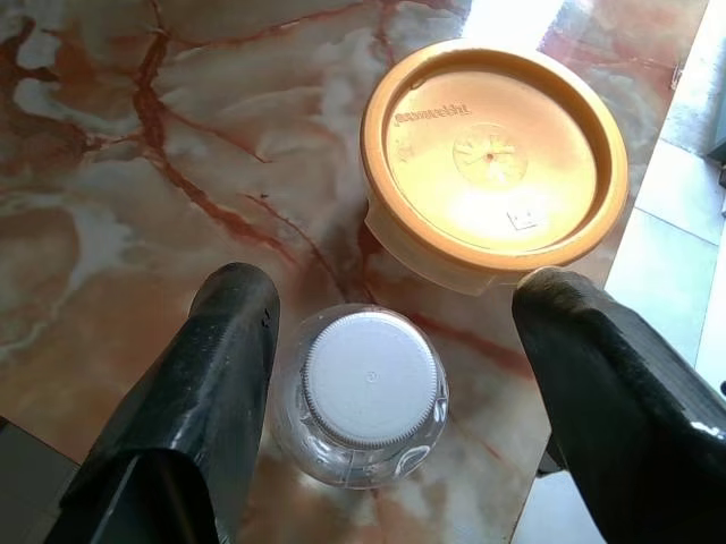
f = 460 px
Query: Could you estimate how far the white cap at pixel (369, 373) is from the camera? Report lengths in cm.
Result: 9.3cm
Query: From this photo, how wide is the white cap at pixel (369, 373)? Report lengths in cm.
Result: 2.7cm
